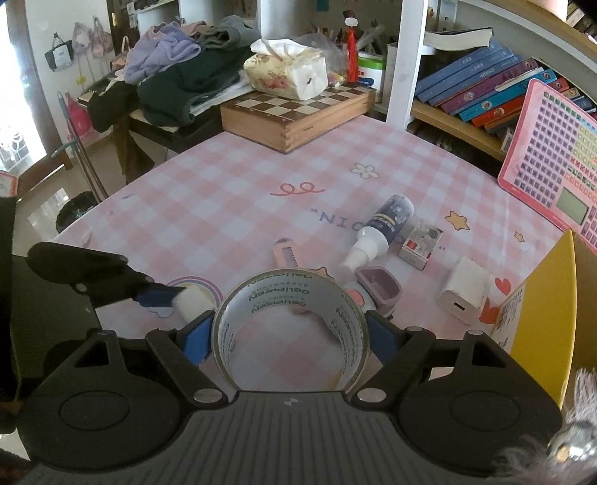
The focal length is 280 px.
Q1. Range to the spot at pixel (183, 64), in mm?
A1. 446mm.

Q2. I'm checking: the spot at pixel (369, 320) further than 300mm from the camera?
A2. No.

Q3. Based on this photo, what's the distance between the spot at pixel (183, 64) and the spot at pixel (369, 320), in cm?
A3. 57.8cm.

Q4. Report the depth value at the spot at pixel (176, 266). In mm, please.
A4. 254mm.

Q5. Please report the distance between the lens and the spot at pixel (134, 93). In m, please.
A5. 0.489m.

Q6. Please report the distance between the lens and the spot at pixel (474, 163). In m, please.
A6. 0.416m.

